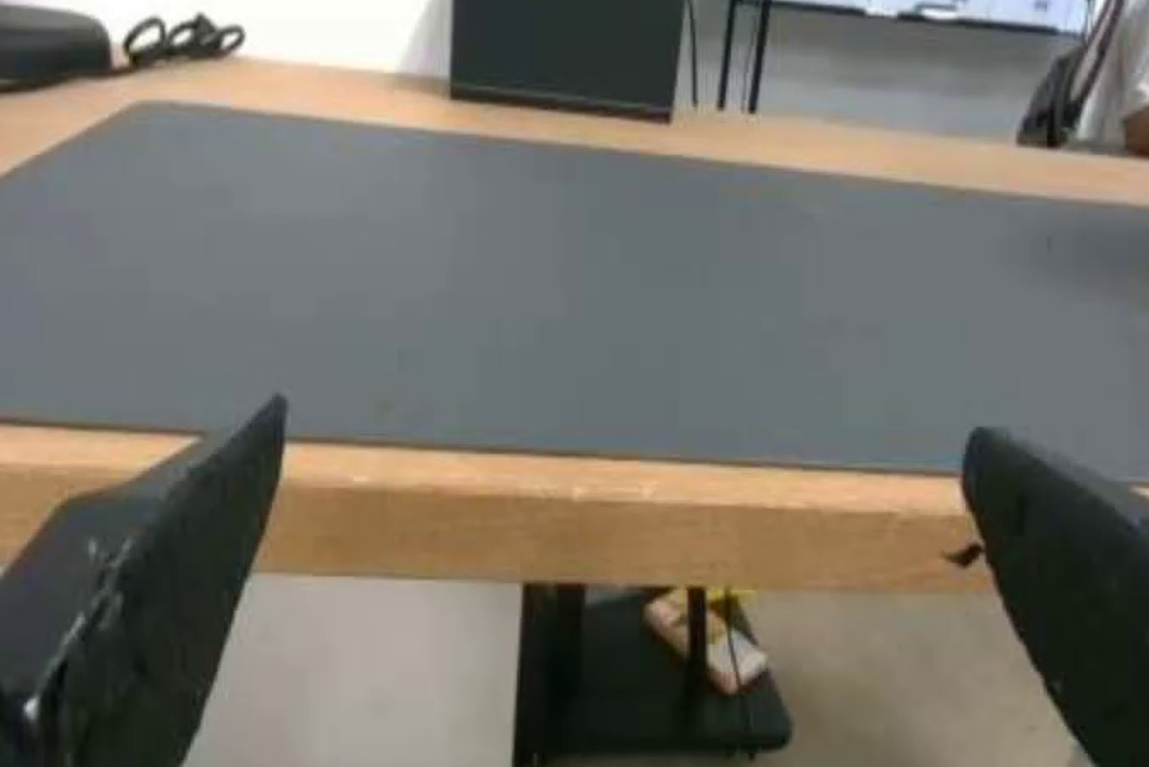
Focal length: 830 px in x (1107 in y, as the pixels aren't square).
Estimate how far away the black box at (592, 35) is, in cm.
71.3
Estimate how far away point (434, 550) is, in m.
0.247
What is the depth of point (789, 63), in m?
3.007
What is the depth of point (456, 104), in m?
0.696
